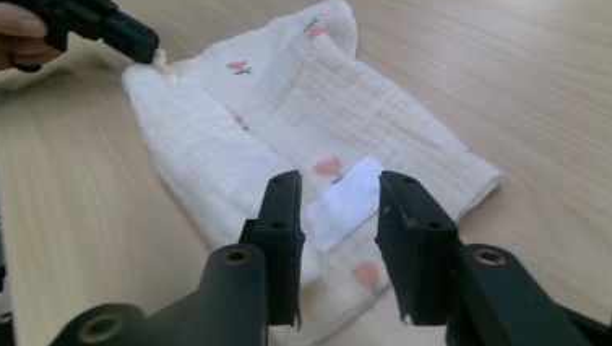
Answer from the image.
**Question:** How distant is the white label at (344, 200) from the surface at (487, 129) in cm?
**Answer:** Roughly 10.1 centimeters.

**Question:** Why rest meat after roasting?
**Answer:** Resting lets the juices settle so the meat stays moist when it is cut.

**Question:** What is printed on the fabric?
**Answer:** Small pinkish-red fruit or flower shapes with green

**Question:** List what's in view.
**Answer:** Folded cloth, white label, table, black grippers, part of a hand

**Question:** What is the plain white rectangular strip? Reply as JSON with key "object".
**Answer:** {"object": "label"}

